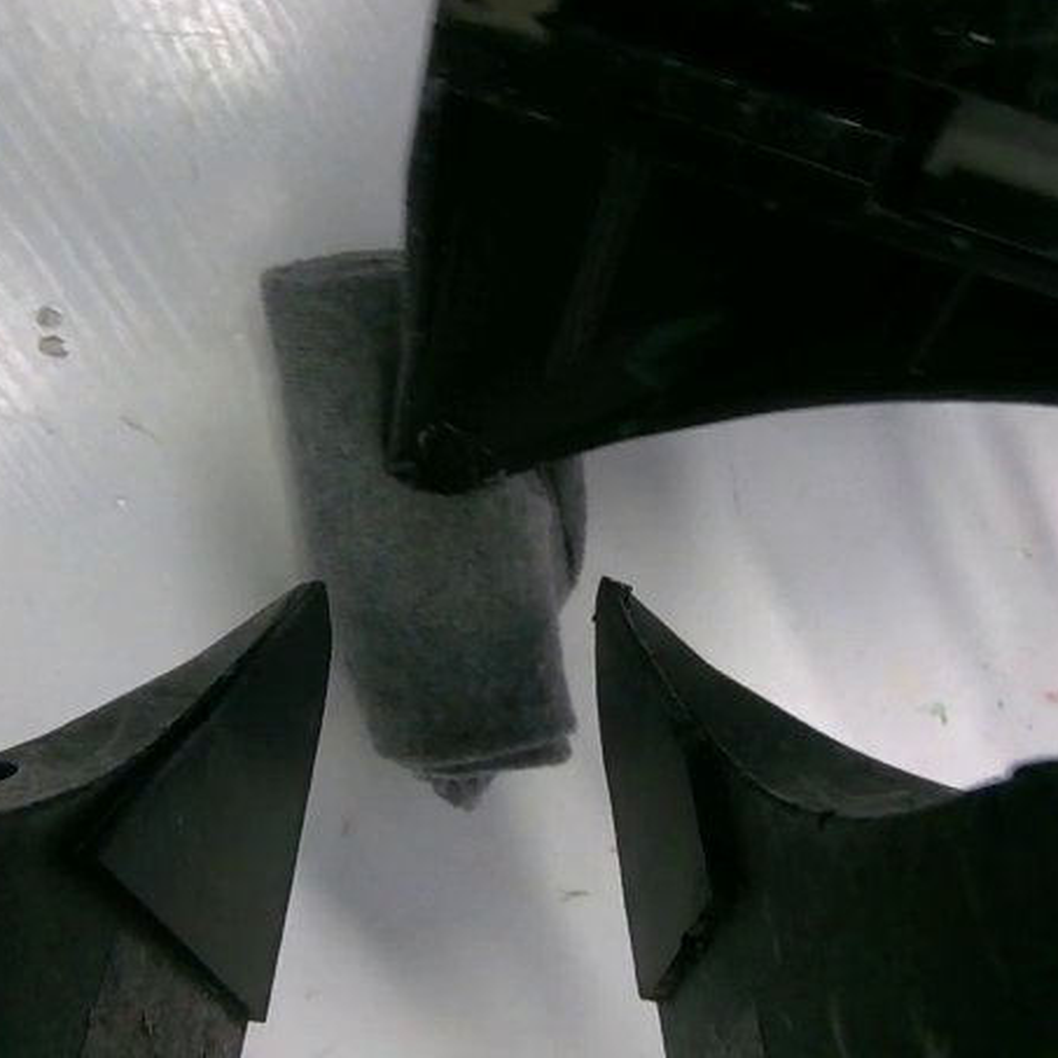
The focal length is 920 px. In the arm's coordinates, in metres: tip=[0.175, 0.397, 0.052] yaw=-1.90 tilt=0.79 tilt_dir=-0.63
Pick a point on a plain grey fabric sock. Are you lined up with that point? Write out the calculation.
Plain grey fabric sock: pixel (449, 589)
Where the gripper would land if it went straight down: (443, 592)
Error right in the image ≈ 0.001 m
Error up in the image ≈ 0.000 m
Image right, in the arm's axes = (cos(yaw), sin(yaw)) = (cos(-1.90), sin(-1.90)) = (-0.323, -0.946)
Image up, in the arm's axes = (-sin(yaw), cos(yaw)) = (0.946, -0.323)
Move = error right * image right + error up * image up = 0.001 * (-0.323, -0.946) + 0.000 * (0.946, -0.323) = (0.000, -0.001) m
Goal = tip + move = (0.175, 0.397) + (0.000, -0.001) = (0.175, 0.396) m
Length of the move = sqrt(0.000^2 + (-0.001)^2) = 0.001 m
Lined up (within 0.02 m)? 0.001 < 0.02, so yes
